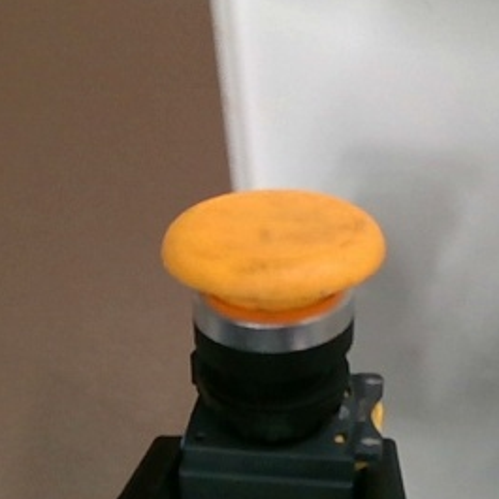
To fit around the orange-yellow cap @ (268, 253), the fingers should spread 3.8 centimetres.
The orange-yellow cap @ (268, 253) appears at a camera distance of 12.2 centimetres.
